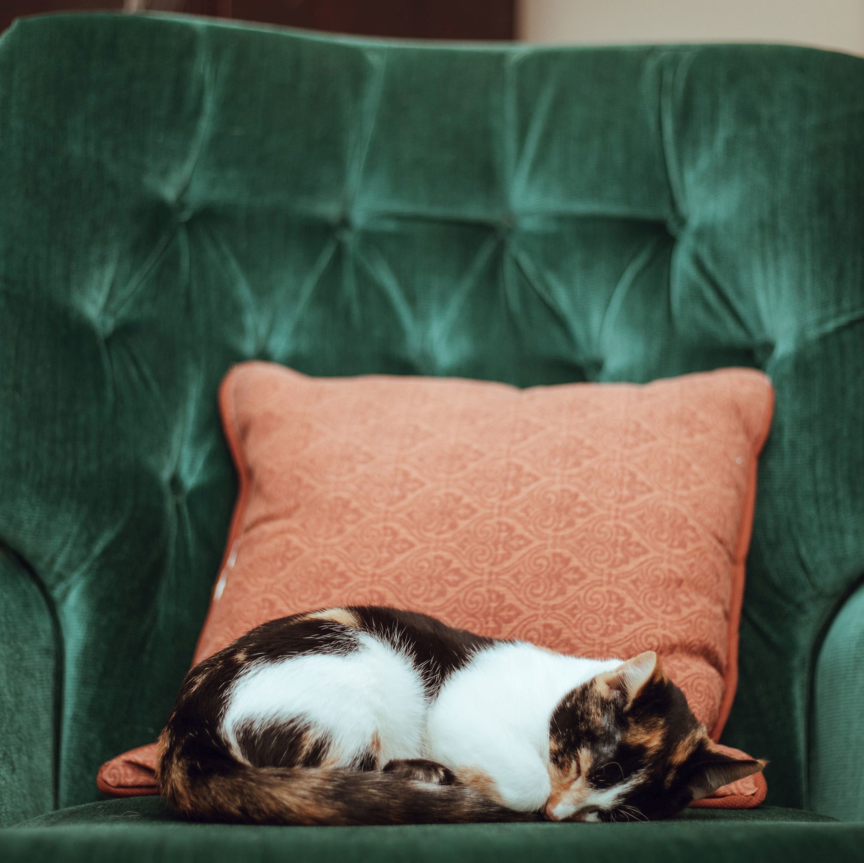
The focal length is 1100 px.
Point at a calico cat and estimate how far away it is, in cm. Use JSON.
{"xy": [429, 731], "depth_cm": 72.4}
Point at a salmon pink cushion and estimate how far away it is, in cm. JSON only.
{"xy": [499, 513], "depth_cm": 81.2}
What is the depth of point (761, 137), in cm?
99.7
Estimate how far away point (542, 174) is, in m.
1.037
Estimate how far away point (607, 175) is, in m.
1.024
